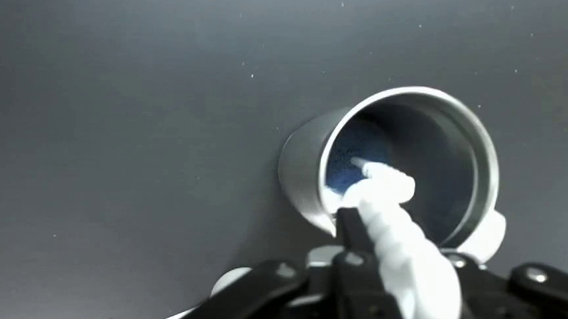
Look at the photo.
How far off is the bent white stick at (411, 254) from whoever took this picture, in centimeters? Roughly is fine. 13
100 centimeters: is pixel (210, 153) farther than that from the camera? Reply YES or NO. NO
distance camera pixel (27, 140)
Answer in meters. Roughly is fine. 0.44
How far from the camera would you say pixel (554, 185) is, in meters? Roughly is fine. 0.48
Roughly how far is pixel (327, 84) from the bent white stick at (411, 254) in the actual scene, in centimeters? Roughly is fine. 33
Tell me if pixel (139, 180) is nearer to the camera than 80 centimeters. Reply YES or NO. YES
